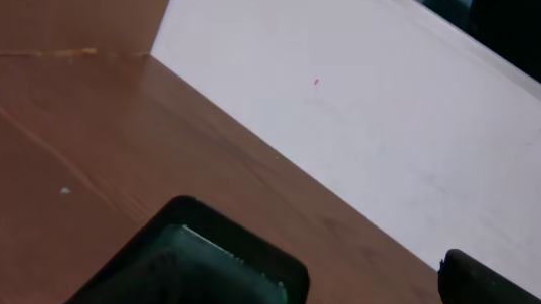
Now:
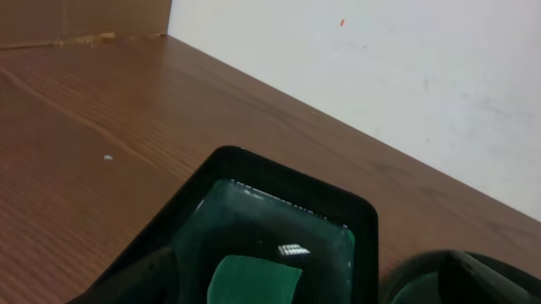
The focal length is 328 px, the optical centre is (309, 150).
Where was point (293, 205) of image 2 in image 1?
[235, 258]
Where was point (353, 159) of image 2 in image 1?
[304, 212]
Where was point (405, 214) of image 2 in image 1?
[340, 275]
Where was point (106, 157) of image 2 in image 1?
[63, 190]
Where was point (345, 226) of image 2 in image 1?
[281, 284]
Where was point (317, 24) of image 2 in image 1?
[293, 78]
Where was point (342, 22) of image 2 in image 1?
[316, 81]
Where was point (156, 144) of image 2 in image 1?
[116, 179]
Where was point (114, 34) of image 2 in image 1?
[95, 50]
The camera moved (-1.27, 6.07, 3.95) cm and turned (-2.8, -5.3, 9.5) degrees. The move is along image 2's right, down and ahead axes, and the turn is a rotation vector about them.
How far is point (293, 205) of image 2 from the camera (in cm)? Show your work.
Same point in image 1: (235, 258)
Lens distortion: small
With the camera's turn undone = (235, 258) rotated by (2.8, 5.3, -9.5) degrees = (284, 247)
Shift in y = 247 - 205 = 42 px
Pixels from centre = 247 - 150 = 97 px
Depth = (focal length · move down - pixels from centre · move ahead) / shift = (328 · 6.07 - 97 · 3.95) / 42 = (1990.96 - 383.15) / 42 = 1607.81 / 42 = 38.3 cm
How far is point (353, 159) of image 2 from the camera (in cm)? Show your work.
Same point in image 1: (304, 212)
Lens distortion: small
With the camera's turn undone = (304, 212) rotated by (2.8, 5.3, -9.5) degrees = (343, 193)
Shift in y = 193 - 159 = 34 px
Pixels from centre = 193 - 150 = 43 px
Depth = (focal length · move down - pixels from centre · move ahead) / shift = (328 · 6.07 - 43 · 3.95) / 34 = (1990.96 - 169.85) / 34 = 1821.11 / 34 = 53.6 cm
